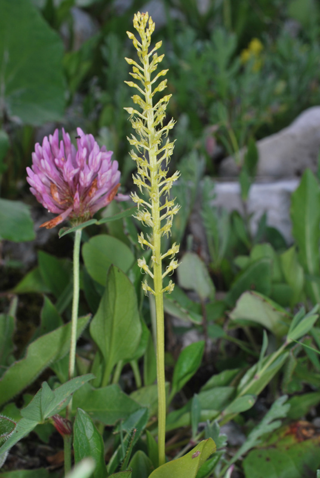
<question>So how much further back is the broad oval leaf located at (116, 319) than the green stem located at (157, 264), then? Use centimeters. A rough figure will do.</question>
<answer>4</answer>
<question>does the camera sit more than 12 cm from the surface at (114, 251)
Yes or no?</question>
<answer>Yes.</answer>
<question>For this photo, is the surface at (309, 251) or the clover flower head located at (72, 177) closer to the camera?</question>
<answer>clover flower head located at (72, 177)</answer>
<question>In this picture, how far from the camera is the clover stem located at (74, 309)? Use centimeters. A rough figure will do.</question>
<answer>18</answer>
